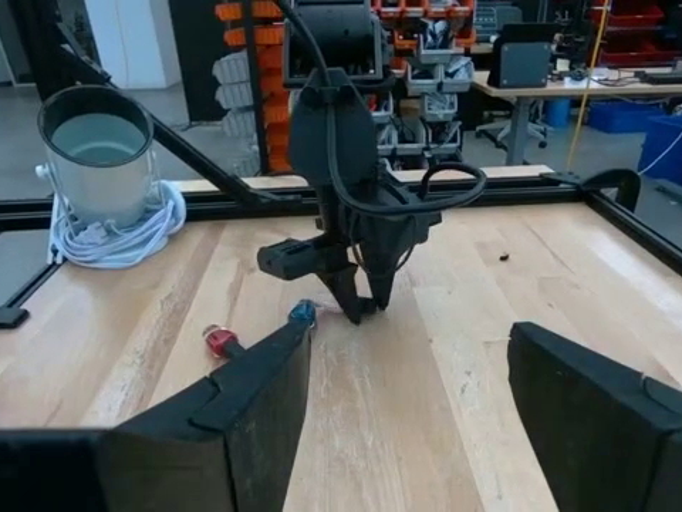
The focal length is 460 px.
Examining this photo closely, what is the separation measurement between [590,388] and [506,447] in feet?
0.896

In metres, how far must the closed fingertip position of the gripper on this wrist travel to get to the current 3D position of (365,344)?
0.311

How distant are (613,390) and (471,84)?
2.254 meters

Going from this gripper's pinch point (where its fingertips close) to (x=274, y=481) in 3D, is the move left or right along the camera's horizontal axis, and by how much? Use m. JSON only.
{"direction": "left", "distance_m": 0.027}

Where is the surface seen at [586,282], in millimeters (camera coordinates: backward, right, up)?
(-487, 267, -28)

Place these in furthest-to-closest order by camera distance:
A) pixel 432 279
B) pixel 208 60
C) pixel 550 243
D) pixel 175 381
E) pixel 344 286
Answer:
pixel 208 60 → pixel 550 243 → pixel 432 279 → pixel 344 286 → pixel 175 381

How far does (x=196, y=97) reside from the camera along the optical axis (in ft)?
12.518

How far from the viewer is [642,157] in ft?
10.061

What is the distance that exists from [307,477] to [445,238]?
37.3cm

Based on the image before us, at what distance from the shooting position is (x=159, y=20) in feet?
15.296

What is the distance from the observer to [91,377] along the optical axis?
39.1 centimetres

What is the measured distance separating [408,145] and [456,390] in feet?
6.334

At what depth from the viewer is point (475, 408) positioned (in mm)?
342

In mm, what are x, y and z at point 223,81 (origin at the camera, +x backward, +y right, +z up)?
(-2483, -623, 929)

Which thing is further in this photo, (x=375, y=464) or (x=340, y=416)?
(x=340, y=416)

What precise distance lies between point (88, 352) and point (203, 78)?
372.9 centimetres

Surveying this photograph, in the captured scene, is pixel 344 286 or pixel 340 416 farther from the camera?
pixel 344 286

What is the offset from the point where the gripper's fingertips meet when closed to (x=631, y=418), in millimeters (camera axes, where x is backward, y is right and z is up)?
(46, 25, -4)

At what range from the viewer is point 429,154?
2.194 metres

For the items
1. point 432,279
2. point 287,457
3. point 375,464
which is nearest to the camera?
point 287,457

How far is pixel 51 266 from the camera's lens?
56.7 centimetres

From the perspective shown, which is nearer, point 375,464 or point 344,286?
point 375,464

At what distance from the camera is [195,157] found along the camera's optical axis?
62.9 centimetres

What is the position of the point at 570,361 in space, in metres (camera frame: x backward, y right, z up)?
(-0.079, 0.041, -0.019)

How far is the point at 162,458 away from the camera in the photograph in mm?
45

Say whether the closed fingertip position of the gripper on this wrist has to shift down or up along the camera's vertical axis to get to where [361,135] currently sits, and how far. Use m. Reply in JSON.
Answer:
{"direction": "up", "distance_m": 0.101}

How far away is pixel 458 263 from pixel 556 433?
46.2 centimetres
